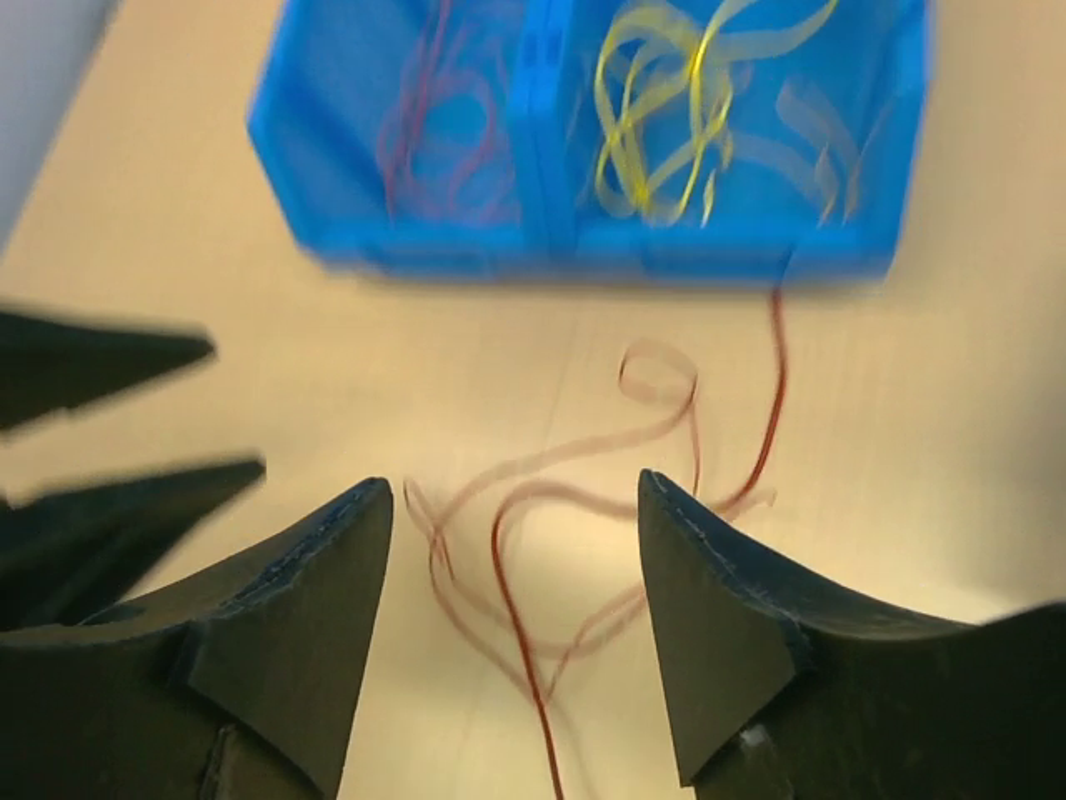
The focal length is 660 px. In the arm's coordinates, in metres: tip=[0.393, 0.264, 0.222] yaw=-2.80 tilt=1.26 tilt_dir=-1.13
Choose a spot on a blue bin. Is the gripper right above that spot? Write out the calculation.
Blue bin: pixel (330, 84)
Going straight down, the gripper lands at: (647, 580)
Gap right in the image ≈ -0.143 m
Gap up in the image ≈ 0.269 m
Image right, in the arm's axes = (cos(yaw), sin(yaw)) = (cos(-2.80), sin(-2.80)) = (-0.942, -0.335)
Image up, in the arm's axes = (-sin(yaw), cos(yaw)) = (0.335, -0.942)
Move = gap right · image right + gap up · image up = -0.143 · (-0.942, -0.335) + 0.269 · (0.335, -0.942) = (0.225, -0.205) m
Target = tip + move = (0.393, 0.264) + (0.225, -0.205) = (0.618, 0.059) m
Distance to move = √(0.225² + (-0.205)²) = 0.304 m
Lined up (within 0.02 m)? 0.304 ≥ 0.02, so no
